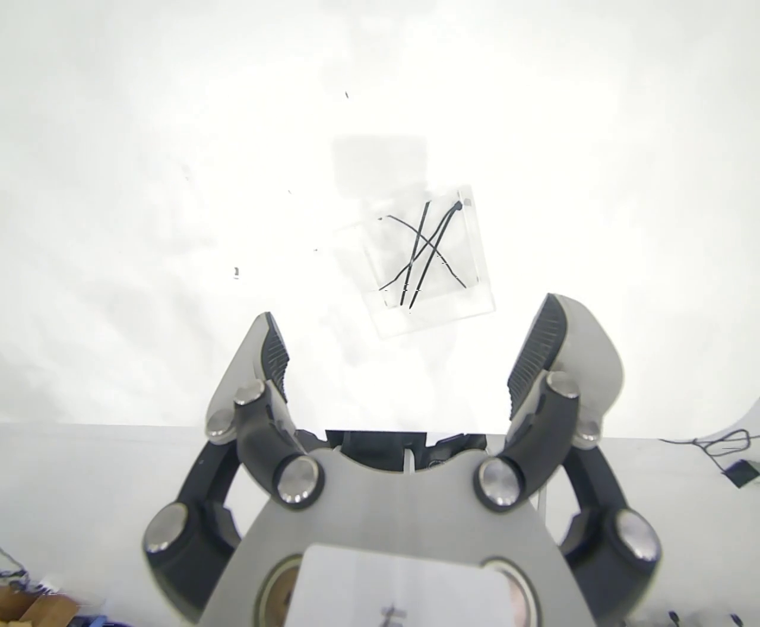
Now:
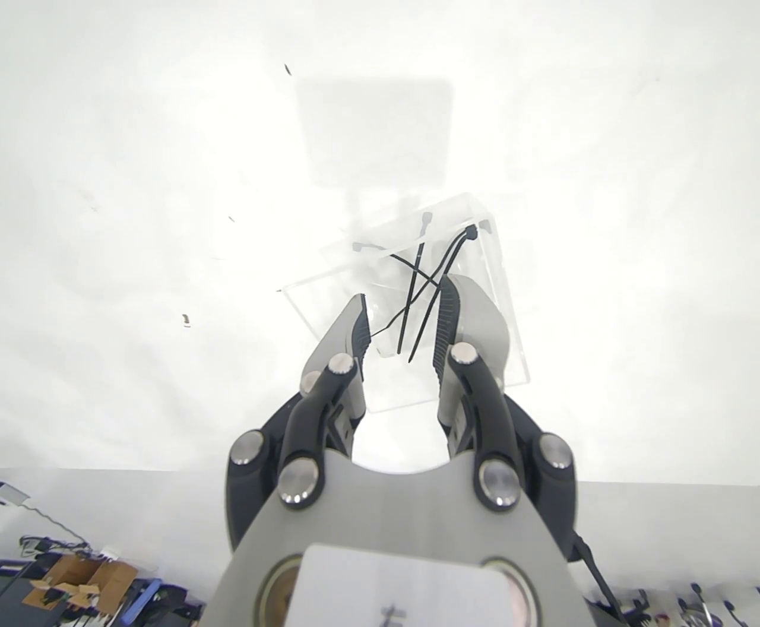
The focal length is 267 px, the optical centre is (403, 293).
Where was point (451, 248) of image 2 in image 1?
[445, 217]
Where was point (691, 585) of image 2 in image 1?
[669, 614]
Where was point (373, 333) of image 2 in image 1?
[381, 287]
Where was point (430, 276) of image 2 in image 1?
[428, 240]
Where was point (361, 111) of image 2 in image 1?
[391, 122]
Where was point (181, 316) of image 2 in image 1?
[233, 269]
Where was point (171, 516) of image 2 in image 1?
[127, 540]
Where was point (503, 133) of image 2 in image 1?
[480, 142]
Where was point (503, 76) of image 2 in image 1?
[480, 108]
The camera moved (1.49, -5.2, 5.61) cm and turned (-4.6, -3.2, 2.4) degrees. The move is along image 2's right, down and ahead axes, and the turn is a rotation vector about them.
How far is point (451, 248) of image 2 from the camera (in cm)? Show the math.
Match in image 1: (445, 217)
Lens distortion: small
Without the rotation = (445, 217) rotated by (4.6, 3.2, -2.4) degrees = (458, 190)
Parallax in y = 190 − 248 = -58 px
Pixels from centre = 190 − 293 = -103 px
Depth = (focal length × move down − pixels from centre × move ahead) / parallax = (267 × (-5.2) − (-103) × 5.61) / (-58) = (-1388.4 − (-577.83)) / (-58) = -810.57 / (-58) = 14.0 cm
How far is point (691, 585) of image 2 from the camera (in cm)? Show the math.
Match in image 1: (669, 614)
Lens distortion: too large to triangulate
Estimated depth ≈ 215.2 cm
